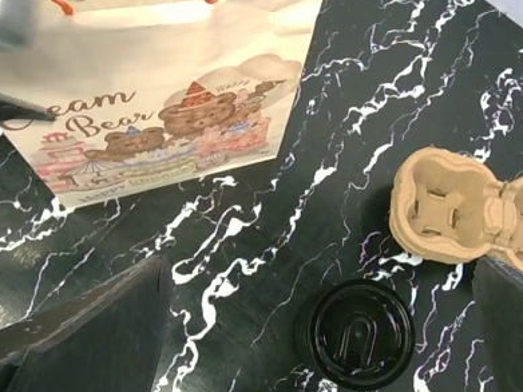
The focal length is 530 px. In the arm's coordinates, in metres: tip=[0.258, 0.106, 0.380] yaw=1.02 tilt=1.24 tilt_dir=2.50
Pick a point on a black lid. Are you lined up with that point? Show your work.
Black lid: at (363, 328)
Where the gripper would land if lowered straight down: (233, 355)
Gap right in the image: about 0.102 m
Gap up in the image: about 0.018 m
Image right, in the arm's axes = (cos(yaw), sin(yaw)) = (cos(1.02), sin(1.02)) = (0.523, 0.852)
Image up, in the arm's axes = (-sin(yaw), cos(yaw)) = (-0.852, 0.523)
Move = gap right * image right + gap up * image up = 0.102 * (0.523, 0.852) + 0.018 * (-0.852, 0.523) = (0.038, 0.096) m
Goal = tip + move = (0.258, 0.106) + (0.038, 0.096) = (0.296, 0.202) m
Length of the move = sqrt(0.038^2 + 0.096^2) = 0.103 m
Lined up (within 0.02 m)? 0.103 >= 0.02, so no
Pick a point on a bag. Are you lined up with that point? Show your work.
Bag: at (166, 86)
Where the gripper would land if lowered straight down: (233, 355)
Gap right in the image: about -0.064 m
Gap up in the image: about 0.154 m
Image right, in the arm's axes = (cos(yaw), sin(yaw)) = (cos(1.02), sin(1.02)) = (0.523, 0.852)
Image up, in the arm's axes = (-sin(yaw), cos(yaw)) = (-0.852, 0.523)
Move = gap right * image right + gap up * image up = -0.064 * (0.523, 0.852) + 0.154 * (-0.852, 0.523) = (-0.165, 0.026) m
Goal = tip + move = (0.258, 0.106) + (-0.165, 0.026) = (0.093, 0.132) m
Length of the move = sqrt((-0.165)^2 + 0.026^2) = 0.167 m
Lined up (within 0.02 m)? 0.167 >= 0.02, so no
